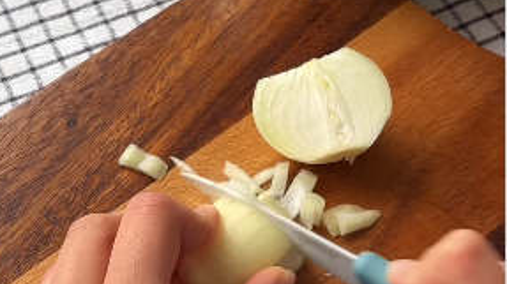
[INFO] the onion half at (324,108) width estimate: 7.0 centimetres.
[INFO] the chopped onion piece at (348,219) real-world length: 2.7 centimetres.
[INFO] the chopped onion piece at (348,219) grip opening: 1.3 centimetres.
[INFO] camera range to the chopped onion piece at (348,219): 75.8 centimetres.
